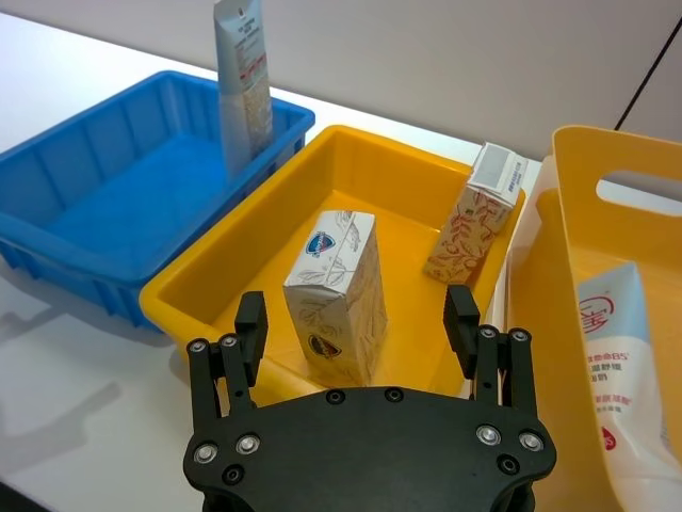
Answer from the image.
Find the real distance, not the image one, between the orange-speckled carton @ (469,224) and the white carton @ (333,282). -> roughly 135 millimetres
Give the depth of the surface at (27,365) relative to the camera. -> roughly 273 millimetres
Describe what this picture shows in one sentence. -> A black robotic gripper is positioned over a yellow bin holding two patterned boxes, with a blue bin and another yellow container, each with a tube in it, on either side.
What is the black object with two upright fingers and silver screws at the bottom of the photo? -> A robotic gripper
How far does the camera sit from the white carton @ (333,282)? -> roughly 205 millimetres
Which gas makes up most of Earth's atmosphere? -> Nitrogen
